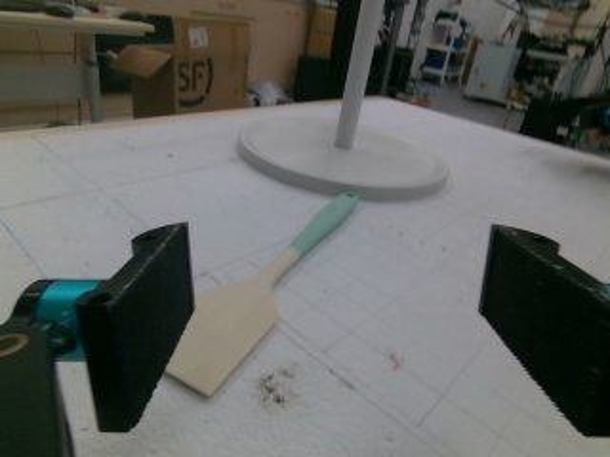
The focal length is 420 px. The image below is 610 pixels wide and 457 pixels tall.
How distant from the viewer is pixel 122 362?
2.73 inches

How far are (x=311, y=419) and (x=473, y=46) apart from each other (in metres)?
5.325

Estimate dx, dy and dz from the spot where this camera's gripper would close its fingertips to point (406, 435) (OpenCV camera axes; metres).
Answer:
(0.029, 0.068, 0.036)

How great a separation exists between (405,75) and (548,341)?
443.5 centimetres

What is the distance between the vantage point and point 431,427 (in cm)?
15.5

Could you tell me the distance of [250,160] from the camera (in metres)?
0.367

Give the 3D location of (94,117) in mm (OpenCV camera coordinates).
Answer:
(-980, -518, 1896)

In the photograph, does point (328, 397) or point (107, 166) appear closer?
point (328, 397)

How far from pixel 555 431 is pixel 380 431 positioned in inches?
2.79

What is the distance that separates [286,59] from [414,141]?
318.4cm

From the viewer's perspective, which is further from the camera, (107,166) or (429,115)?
(429,115)

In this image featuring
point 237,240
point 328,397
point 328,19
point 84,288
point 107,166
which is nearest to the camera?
point 84,288

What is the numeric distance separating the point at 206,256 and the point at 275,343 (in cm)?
7.6

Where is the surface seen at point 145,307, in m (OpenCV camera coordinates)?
(-0.031, 0.015, 0.079)

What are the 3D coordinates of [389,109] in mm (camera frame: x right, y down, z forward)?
(141, -199, 694)

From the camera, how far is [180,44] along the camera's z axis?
5.587ft

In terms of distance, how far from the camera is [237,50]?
200.8 centimetres

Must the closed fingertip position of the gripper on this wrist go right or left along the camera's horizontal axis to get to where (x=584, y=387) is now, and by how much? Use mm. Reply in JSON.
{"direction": "right", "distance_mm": 41}

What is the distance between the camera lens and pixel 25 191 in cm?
27.0

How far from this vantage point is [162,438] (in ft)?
0.443

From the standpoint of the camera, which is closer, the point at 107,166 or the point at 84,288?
the point at 84,288

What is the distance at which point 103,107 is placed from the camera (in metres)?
2.534

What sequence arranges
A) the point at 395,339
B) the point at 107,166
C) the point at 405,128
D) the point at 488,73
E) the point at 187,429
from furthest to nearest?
1. the point at 488,73
2. the point at 405,128
3. the point at 107,166
4. the point at 395,339
5. the point at 187,429

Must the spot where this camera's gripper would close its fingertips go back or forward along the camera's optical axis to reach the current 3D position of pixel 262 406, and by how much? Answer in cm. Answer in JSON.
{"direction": "forward", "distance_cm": 3.8}

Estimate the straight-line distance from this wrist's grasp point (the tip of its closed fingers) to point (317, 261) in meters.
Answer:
0.132

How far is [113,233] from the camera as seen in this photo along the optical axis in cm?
23.9

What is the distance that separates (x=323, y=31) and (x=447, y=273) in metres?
3.484
